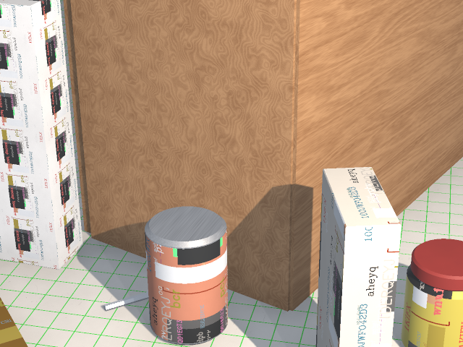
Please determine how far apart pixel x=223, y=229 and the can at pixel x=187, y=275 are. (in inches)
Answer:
~2.1 in
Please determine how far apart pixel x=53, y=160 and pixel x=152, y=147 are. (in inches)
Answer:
~4.0 in
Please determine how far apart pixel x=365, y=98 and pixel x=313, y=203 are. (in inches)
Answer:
~4.9 in
